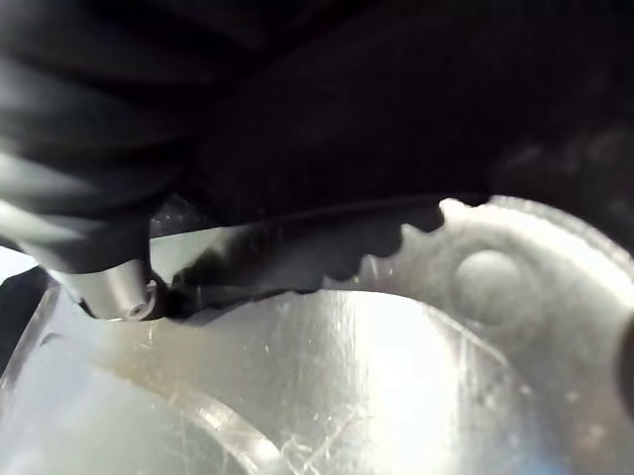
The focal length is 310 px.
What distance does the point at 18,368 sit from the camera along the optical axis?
0.170 m

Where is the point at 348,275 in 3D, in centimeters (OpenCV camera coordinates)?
(1.5, 0.8, 10.1)

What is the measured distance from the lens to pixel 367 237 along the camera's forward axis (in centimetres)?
10.3

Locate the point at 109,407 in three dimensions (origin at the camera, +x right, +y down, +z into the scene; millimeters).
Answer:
(-79, 64, 129)

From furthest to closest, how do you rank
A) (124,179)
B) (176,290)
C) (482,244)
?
(176,290), (482,244), (124,179)

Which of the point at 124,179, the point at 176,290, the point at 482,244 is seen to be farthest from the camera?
the point at 176,290

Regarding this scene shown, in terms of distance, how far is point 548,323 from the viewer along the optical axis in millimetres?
77

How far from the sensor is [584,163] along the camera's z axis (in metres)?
0.077

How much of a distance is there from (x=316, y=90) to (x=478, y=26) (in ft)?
0.140

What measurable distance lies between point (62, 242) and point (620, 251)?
0.121 meters

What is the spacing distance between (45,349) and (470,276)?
0.638 feet

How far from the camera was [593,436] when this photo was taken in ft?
0.218

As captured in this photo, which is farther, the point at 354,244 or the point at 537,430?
the point at 354,244

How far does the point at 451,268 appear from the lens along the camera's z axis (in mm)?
90

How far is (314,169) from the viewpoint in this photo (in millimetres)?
105

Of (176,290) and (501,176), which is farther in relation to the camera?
(176,290)

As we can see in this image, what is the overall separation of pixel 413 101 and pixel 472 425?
3.37 inches

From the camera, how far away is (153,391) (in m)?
0.115

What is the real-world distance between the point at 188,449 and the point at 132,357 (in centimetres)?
4.1

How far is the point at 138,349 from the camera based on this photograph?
0.122 meters

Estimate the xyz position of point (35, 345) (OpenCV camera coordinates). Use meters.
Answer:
(-0.140, 0.049, 0.164)

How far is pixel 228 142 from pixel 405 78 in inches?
2.39

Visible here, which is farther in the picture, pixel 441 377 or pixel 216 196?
pixel 216 196
